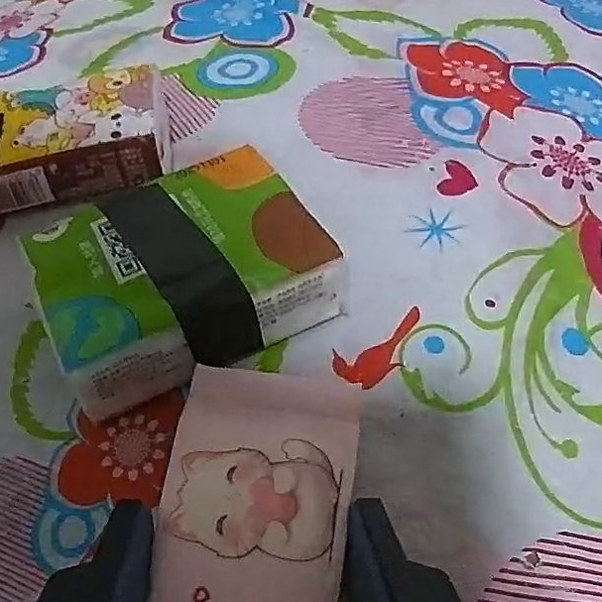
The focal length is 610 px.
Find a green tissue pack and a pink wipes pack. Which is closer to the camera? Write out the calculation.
Green tissue pack: at (183, 290), depth ≈ 14.0 cm
Pink wipes pack: at (253, 557), depth ≈ 11.5 cm
Depths: 11.5 < 14.0
Closer to the camera: pink wipes pack
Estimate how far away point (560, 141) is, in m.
0.202
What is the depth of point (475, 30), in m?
0.259
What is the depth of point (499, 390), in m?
0.146
